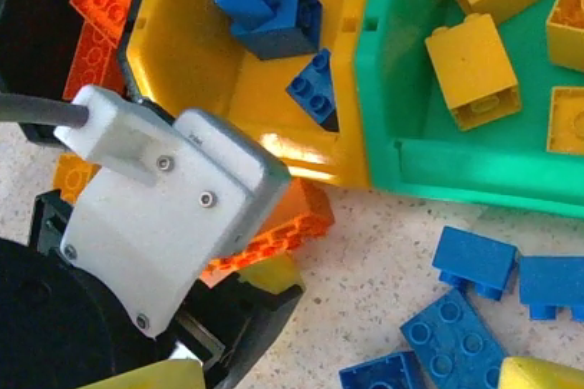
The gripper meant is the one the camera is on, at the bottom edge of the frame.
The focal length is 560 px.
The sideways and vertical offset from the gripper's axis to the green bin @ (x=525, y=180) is 0.072 m right and 0.028 m down.
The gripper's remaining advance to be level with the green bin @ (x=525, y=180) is 0.134 m.
